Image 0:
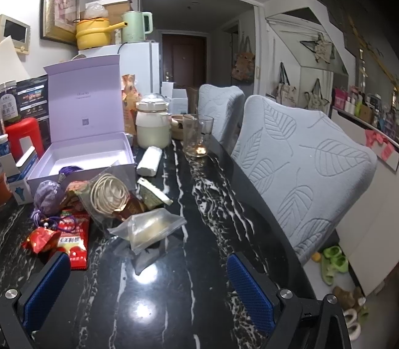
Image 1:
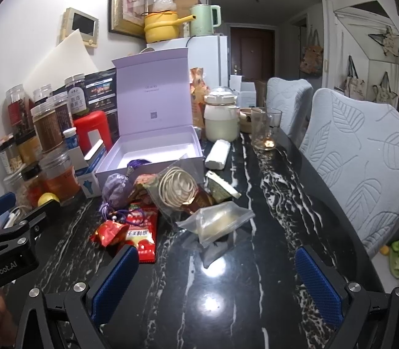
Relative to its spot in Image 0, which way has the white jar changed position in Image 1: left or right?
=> right
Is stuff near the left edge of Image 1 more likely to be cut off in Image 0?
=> yes
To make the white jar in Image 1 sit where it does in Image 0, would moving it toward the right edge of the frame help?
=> no
